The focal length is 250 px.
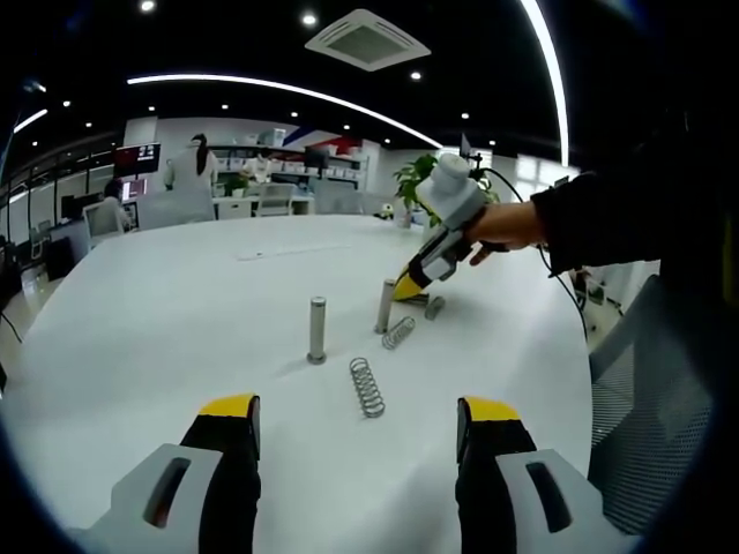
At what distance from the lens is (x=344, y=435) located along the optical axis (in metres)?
0.14

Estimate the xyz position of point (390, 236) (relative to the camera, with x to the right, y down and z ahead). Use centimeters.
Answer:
(9.4, -18.2, 86.1)

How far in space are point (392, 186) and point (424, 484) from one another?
7027 millimetres

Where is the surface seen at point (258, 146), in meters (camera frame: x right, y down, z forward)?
(-2.317, -3.057, 4.302)

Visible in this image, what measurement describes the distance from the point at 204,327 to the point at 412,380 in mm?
215

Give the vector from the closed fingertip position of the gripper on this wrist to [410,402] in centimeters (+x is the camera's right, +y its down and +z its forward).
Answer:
(3.1, 3.0, 5.4)

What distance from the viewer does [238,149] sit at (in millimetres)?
4160

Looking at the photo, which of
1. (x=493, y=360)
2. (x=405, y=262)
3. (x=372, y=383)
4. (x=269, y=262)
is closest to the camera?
(x=372, y=383)

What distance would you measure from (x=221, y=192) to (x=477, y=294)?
181.05 inches

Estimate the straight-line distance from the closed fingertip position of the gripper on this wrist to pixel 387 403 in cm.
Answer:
6.1

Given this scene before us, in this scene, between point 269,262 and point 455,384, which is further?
point 269,262

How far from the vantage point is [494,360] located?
0.23 metres

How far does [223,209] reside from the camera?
2.36 meters

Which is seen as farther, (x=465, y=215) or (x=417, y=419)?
(x=465, y=215)

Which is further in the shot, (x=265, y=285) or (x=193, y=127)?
(x=193, y=127)

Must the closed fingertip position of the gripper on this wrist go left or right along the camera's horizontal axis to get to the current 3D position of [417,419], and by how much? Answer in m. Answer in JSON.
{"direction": "right", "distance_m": 0.034}

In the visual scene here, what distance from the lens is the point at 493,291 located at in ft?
1.43

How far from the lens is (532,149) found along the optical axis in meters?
3.77

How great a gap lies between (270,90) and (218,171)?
78.82 inches

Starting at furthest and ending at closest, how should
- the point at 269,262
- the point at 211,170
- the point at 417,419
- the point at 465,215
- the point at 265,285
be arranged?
the point at 211,170 > the point at 269,262 > the point at 265,285 > the point at 465,215 > the point at 417,419

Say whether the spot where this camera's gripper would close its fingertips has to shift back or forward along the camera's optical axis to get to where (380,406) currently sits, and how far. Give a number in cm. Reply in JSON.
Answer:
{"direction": "forward", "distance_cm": 4.7}

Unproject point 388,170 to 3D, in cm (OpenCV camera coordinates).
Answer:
(68.9, -336.9, 648.2)

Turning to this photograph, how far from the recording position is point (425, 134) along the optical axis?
4974mm

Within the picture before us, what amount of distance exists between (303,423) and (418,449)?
78mm

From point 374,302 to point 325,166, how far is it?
14.019 ft

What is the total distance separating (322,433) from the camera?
135 mm

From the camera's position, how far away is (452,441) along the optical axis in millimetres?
135
